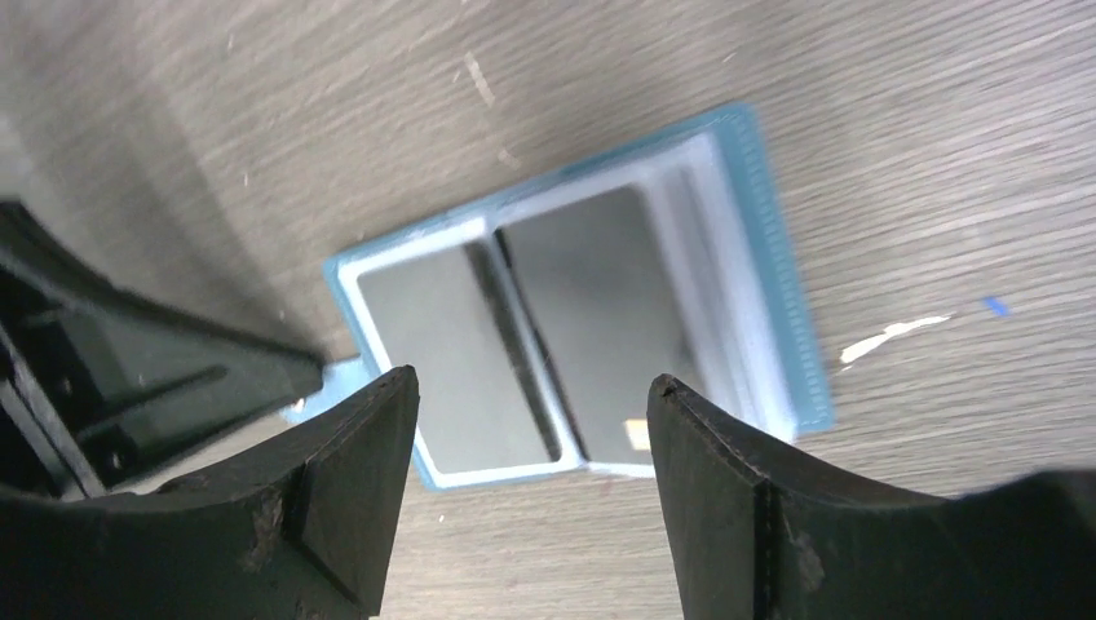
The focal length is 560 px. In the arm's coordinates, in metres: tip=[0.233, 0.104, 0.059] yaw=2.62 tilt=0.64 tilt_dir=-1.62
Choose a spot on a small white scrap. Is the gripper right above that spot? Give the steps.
Small white scrap: pixel (896, 330)
Spot straight below the gripper: (572, 333)
Error right in the picture ≈ 0.096 m
Error up in the picture ≈ 0.009 m
Picture right, in the arm's axes = (cos(yaw), sin(yaw)) = (cos(2.62), sin(2.62)) = (-0.867, 0.498)
Picture up, in the arm's axes = (-sin(yaw), cos(yaw)) = (-0.498, -0.867)
Move = error right × picture right + error up × picture up = 0.096 × (-0.867, 0.498) + 0.009 × (-0.498, -0.867) = (-0.088, 0.040) m
Target = tip + move = (0.233, 0.104) + (-0.088, 0.040) = (0.145, 0.144) m
Length of the move = √((-0.088)² + 0.040²) = 0.097 m
Lined up (within 0.02 m)? 0.097 ≥ 0.02, so no
